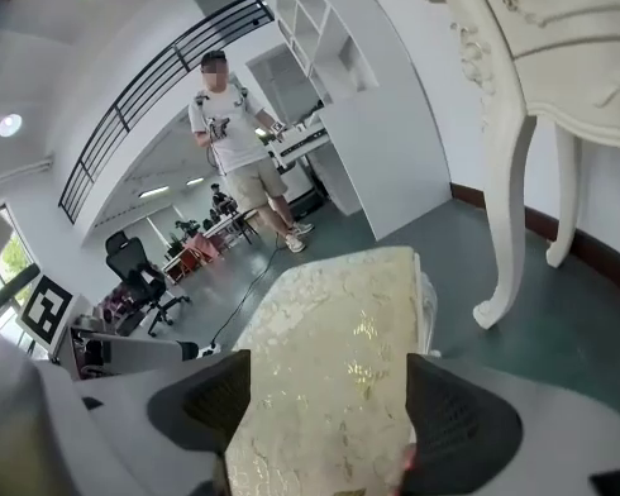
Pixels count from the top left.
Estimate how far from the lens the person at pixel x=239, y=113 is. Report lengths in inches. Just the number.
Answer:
46.9
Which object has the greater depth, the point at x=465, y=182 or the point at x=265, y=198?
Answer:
point at x=265, y=198
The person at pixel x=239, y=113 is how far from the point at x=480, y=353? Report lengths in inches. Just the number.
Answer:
70.1
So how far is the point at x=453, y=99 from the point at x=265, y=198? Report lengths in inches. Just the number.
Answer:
52.8
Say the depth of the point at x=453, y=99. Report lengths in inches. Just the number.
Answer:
24.8
